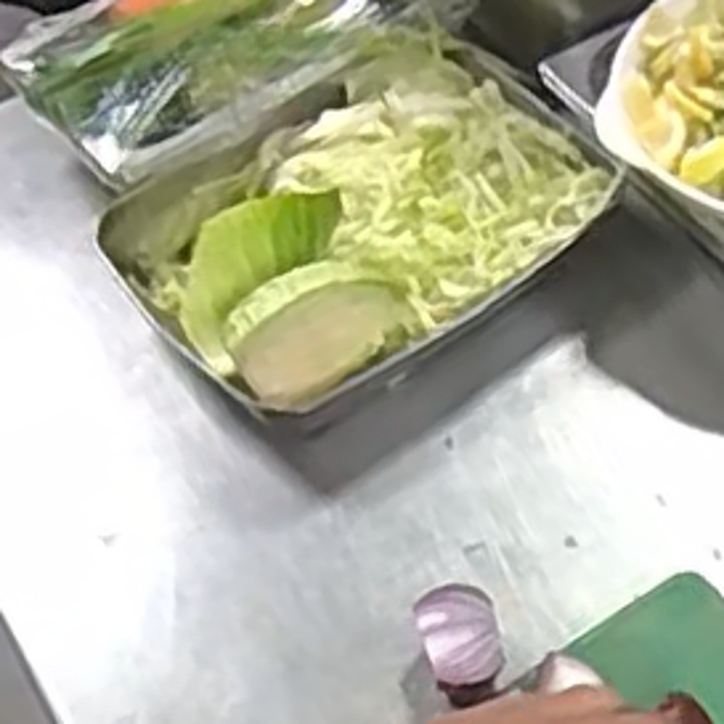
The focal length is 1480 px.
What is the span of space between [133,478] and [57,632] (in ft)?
0.278

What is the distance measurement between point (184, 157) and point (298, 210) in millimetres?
86

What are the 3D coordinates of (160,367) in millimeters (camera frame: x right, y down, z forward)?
(-108, 3, 816)

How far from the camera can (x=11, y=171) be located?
941 mm

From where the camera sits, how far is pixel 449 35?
0.883 m

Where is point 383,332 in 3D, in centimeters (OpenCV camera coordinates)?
(1.1, -1.5, 76.7)

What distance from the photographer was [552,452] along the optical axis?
0.750 m

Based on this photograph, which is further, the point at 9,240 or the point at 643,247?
the point at 9,240

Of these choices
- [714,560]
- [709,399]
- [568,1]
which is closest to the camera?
[714,560]

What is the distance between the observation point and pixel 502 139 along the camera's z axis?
33.39 inches

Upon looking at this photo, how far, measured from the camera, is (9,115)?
976 mm

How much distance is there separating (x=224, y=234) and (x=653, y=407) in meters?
0.248

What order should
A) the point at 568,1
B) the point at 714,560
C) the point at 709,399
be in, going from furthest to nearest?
the point at 568,1
the point at 709,399
the point at 714,560

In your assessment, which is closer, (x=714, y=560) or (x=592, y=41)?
(x=714, y=560)

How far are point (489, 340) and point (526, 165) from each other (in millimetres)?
105

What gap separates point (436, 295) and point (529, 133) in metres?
0.132

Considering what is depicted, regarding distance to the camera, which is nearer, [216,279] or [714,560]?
[714,560]

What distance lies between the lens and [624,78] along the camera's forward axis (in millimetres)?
795

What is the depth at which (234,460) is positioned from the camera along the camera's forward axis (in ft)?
2.554

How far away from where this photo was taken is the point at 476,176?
829 mm

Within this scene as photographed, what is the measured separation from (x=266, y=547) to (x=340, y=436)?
7.3cm

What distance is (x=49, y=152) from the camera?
37.21 inches

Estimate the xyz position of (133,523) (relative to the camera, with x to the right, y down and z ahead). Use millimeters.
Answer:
(-113, 81, 757)
